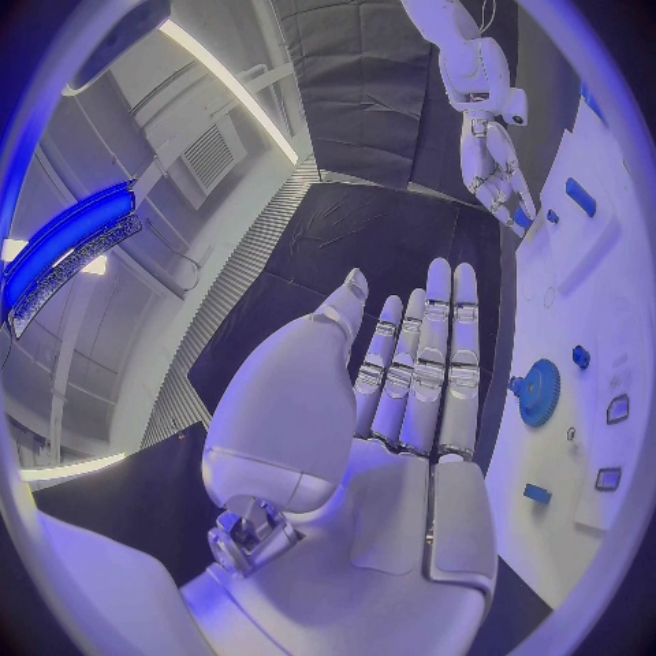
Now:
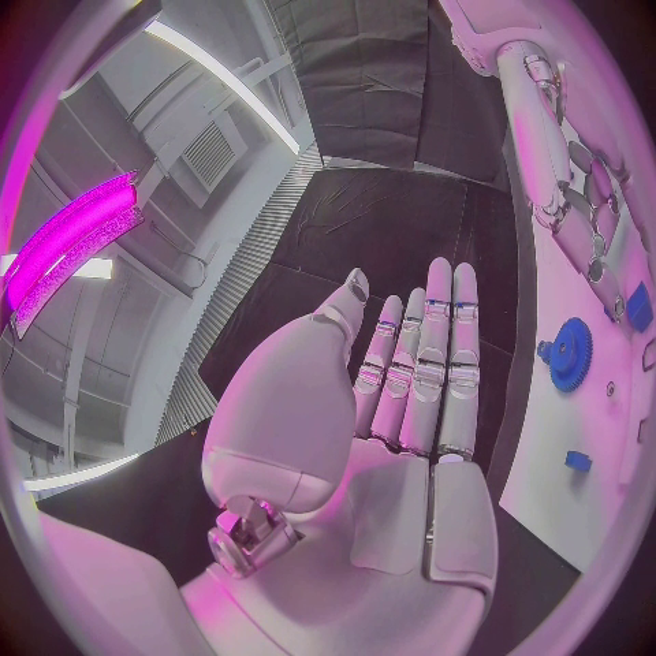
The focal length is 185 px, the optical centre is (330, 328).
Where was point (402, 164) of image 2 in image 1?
[397, 184]
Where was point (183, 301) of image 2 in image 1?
[175, 302]
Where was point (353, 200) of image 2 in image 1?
[347, 215]
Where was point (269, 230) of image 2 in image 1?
[264, 238]
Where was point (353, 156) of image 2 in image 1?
[349, 172]
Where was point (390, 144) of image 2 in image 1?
[386, 163]
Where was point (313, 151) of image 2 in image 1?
[311, 162]
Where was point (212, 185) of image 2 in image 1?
[209, 187]
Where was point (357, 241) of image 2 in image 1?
[349, 257]
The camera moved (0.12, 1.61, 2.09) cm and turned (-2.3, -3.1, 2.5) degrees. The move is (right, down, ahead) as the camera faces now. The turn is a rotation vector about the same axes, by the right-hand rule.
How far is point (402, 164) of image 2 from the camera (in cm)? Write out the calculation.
In image 1: (397, 184)
Lens distortion: too large to triangulate
Depth ≈ 99.0 cm
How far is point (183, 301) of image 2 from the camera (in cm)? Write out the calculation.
In image 1: (175, 302)
Lens distortion: too large to triangulate
Depth ≈ 141.3 cm
